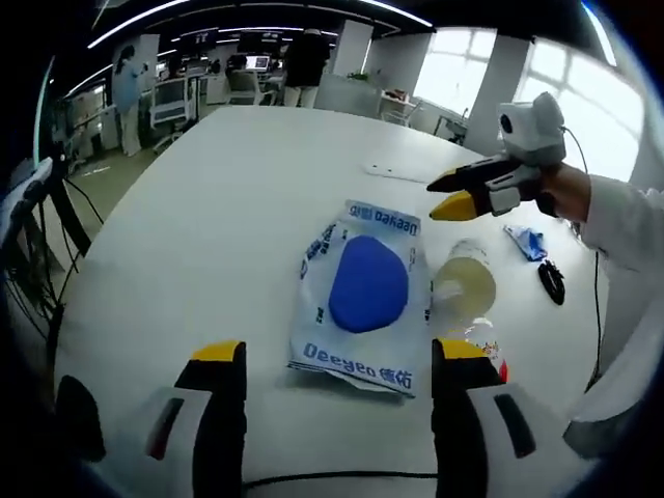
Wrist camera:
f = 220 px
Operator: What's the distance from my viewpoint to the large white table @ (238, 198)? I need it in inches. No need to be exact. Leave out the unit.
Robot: 11
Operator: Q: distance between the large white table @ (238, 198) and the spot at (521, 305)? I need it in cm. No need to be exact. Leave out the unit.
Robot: 45
